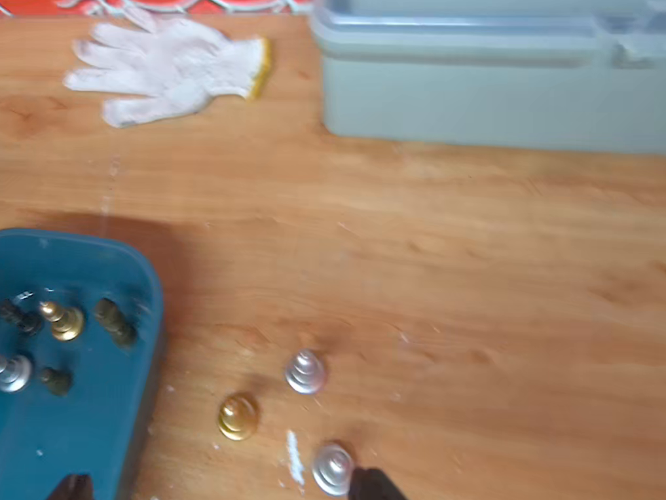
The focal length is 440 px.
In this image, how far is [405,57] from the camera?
0.311 metres

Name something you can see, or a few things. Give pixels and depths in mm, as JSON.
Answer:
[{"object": "white glove", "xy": [171, 71], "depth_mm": 422}, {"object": "grey lidded box", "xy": [593, 86], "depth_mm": 334}, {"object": "silver pawn", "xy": [333, 468], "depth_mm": 273}]

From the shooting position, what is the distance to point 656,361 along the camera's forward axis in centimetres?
33.4

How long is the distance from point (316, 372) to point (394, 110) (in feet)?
0.638

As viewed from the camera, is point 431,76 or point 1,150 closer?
point 431,76

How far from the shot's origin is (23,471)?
0.824ft

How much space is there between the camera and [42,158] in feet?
1.230

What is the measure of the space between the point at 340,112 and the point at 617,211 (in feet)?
0.693

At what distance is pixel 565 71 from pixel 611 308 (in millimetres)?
148

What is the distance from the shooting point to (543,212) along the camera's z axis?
0.380 m

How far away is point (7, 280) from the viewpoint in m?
0.287

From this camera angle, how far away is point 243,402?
278mm

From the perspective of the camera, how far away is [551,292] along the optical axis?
1.146ft

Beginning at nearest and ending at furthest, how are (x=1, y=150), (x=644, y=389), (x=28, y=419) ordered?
1. (x=28, y=419)
2. (x=644, y=389)
3. (x=1, y=150)

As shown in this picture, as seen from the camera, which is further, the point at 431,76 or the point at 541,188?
the point at 541,188

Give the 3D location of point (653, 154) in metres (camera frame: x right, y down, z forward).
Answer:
(0.236, -0.069, 0.412)

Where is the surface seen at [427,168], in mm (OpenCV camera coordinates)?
(72, -63, 394)
